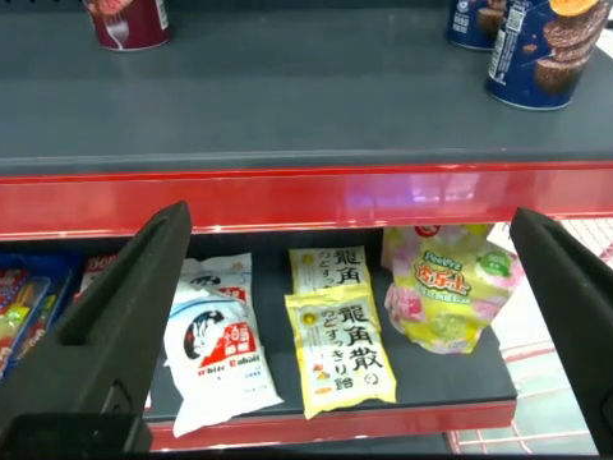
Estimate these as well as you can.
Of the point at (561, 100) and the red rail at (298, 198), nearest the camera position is the red rail at (298, 198).
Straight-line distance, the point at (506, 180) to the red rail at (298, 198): 13 centimeters.
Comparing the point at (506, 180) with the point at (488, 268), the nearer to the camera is the point at (506, 180).
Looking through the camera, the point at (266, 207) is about 26 centimeters away.
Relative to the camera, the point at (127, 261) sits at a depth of 10 centimeters.
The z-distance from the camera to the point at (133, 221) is 26 centimeters.
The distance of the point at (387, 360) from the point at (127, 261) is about 52 centimeters.
